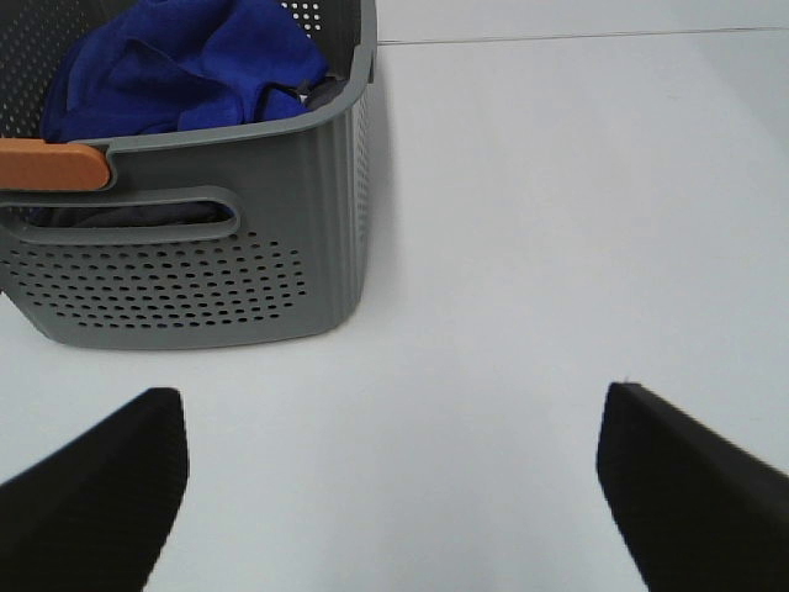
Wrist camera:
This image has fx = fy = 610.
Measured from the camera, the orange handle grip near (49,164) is 27 centimeters away.
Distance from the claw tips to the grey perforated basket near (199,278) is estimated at 26 centimeters.
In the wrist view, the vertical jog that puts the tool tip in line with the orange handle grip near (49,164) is 2 centimeters up.
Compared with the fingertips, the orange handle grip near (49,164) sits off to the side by 15 centimeters to the left.
